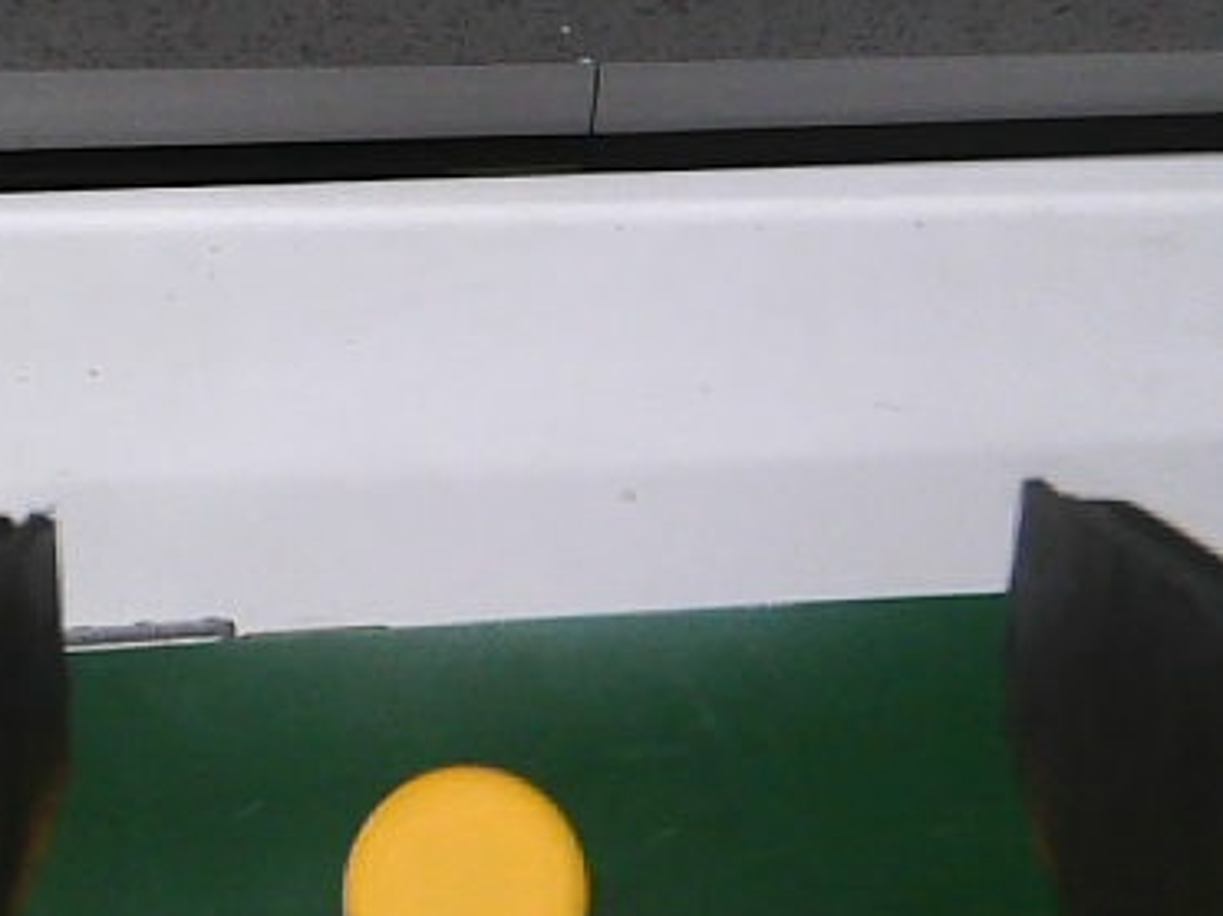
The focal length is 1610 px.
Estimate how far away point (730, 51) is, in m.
0.474
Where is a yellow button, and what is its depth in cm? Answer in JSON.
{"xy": [469, 871], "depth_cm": 26.2}
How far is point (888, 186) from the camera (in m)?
0.523
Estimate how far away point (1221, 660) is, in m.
0.089
